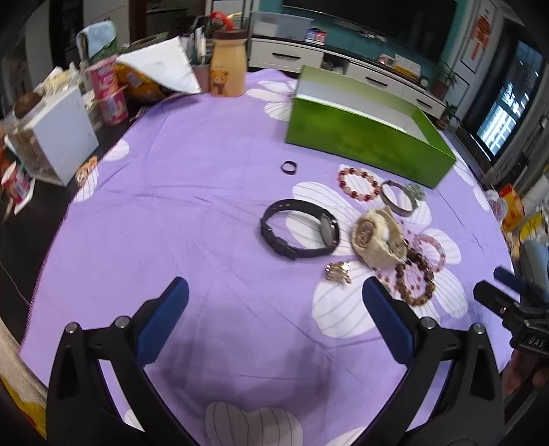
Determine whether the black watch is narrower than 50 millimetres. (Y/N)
N
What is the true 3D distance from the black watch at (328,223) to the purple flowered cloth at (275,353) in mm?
Straight line: 123 millimetres.
